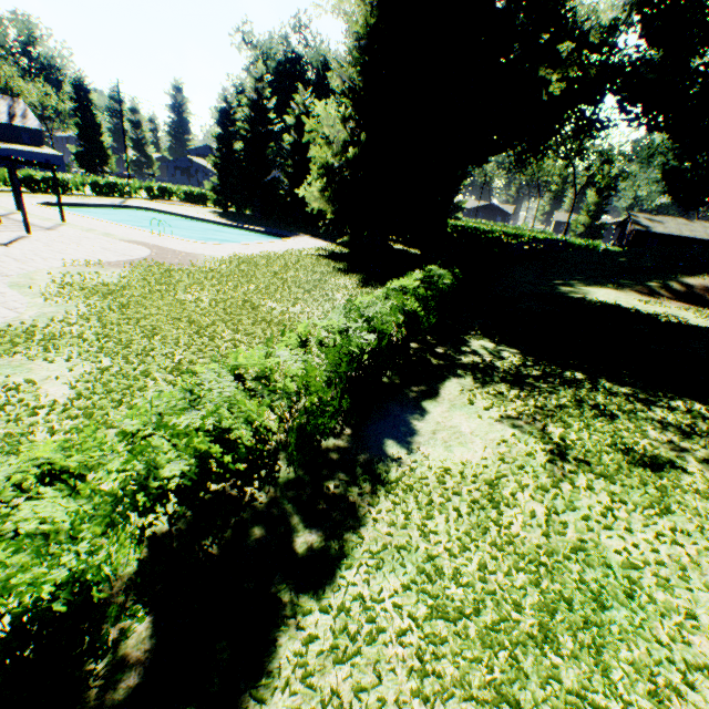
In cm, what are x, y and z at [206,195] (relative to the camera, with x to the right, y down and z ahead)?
(-1884, -2025, 4516)

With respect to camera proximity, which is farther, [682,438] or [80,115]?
[80,115]

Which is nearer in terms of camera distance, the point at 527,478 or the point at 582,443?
the point at 527,478

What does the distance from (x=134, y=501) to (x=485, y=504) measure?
4.07 m

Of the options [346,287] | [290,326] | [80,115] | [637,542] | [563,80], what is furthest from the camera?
[80,115]

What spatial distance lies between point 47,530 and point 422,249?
23.9 metres

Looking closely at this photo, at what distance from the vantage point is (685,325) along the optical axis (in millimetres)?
13727

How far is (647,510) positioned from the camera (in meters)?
4.79

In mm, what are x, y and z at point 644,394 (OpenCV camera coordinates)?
(6589, 920, 8062)

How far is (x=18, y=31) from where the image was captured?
7606cm

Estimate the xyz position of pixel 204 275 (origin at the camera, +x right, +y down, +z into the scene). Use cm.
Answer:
(-618, -326, 1460)

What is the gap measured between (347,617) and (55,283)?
532 inches

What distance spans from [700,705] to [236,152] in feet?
154

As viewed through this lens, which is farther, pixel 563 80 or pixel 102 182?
pixel 102 182

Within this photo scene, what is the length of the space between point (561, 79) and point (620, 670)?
155 ft

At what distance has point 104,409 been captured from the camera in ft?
19.6

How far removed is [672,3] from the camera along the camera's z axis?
88.0 ft

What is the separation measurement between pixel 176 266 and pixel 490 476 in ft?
50.4

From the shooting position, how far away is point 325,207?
26.4 metres

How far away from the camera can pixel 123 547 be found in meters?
3.64

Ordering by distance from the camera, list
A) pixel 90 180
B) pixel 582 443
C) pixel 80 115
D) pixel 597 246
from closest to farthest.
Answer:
pixel 582 443 < pixel 90 180 < pixel 597 246 < pixel 80 115

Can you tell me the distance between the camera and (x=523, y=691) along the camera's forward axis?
2898mm

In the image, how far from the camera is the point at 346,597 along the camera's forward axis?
11.6 feet
